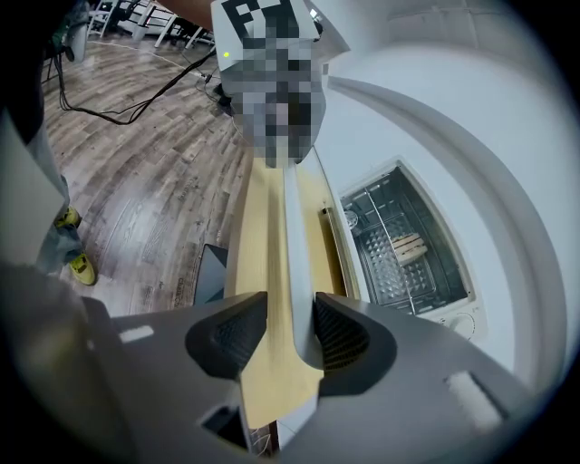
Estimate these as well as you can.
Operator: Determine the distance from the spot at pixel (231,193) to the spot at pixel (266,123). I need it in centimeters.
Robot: approximately 108.2 cm
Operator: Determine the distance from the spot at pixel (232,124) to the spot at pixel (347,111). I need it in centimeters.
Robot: approximately 141.2 cm
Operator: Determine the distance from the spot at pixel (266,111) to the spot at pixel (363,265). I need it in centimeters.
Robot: approximately 53.6 cm
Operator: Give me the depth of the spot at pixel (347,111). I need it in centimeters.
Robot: approximately 111.2 cm
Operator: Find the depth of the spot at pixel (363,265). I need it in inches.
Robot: approximately 18.5 in
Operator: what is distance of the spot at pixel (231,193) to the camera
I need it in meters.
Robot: approximately 1.102 m
